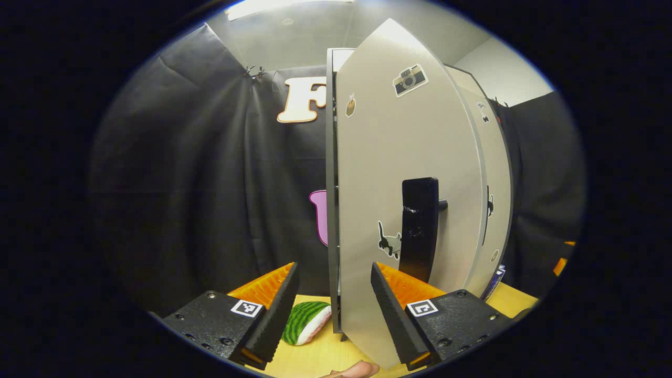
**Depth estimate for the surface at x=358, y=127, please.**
0.25 m

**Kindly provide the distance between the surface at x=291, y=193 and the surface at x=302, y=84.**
0.58 m

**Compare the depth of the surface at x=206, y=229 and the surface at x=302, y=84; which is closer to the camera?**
The surface at x=206, y=229

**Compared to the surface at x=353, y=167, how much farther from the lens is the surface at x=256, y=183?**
0.36 m

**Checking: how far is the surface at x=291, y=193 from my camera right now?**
0.65 m

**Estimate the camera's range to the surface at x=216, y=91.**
0.39 m

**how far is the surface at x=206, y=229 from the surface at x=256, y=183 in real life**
0.30 m

